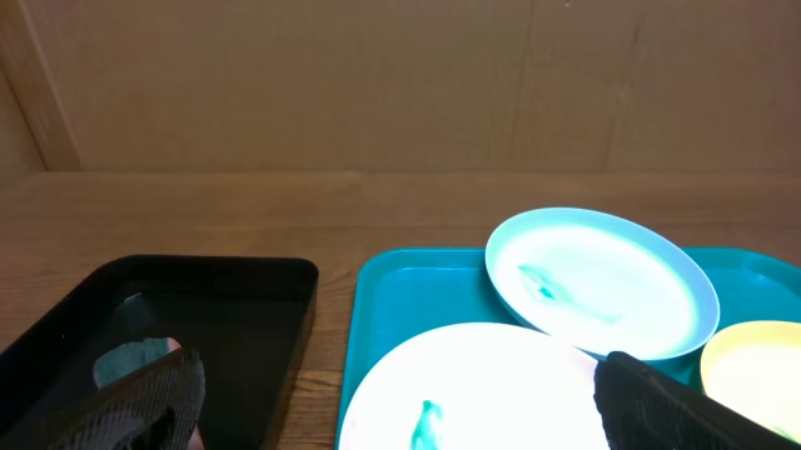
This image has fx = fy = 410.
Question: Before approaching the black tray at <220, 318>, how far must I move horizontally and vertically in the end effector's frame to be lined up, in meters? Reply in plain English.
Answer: To line the gripper up with the black tray at <220, 318> in its own frame, it should move 0.151 m to the left and 0.146 m down.

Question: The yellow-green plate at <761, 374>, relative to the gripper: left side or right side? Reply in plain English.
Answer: The yellow-green plate at <761, 374>? right.

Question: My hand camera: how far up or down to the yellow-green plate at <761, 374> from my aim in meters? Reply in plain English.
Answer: It's 0.150 m down.

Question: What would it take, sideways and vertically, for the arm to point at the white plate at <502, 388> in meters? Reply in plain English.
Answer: Needs 0.070 m to the right and 0.151 m down to point at the white plate at <502, 388>.

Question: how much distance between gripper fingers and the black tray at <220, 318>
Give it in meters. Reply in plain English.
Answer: About 0.289 m straight-line.

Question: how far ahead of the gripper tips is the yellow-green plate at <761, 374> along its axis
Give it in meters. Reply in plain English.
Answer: About 0.142 m.

